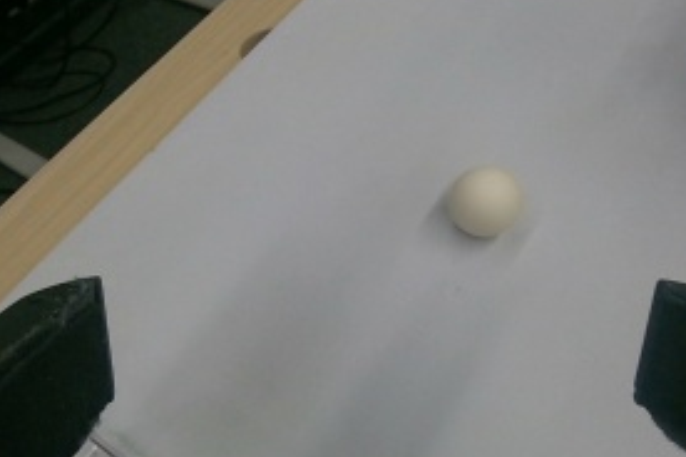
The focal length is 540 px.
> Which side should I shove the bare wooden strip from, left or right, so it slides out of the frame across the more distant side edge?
left
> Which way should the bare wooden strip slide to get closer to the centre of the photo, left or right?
right
